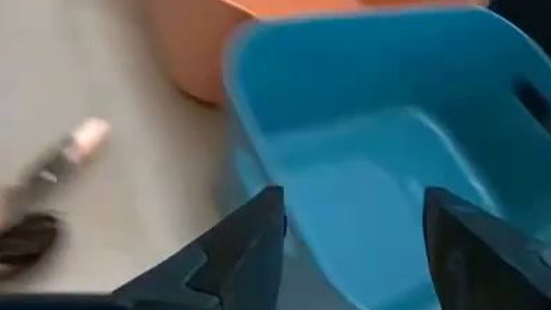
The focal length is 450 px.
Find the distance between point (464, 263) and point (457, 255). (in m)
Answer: roughly 0.003 meters
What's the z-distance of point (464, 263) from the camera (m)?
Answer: roughly 0.081 meters
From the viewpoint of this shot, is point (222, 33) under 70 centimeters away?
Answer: yes
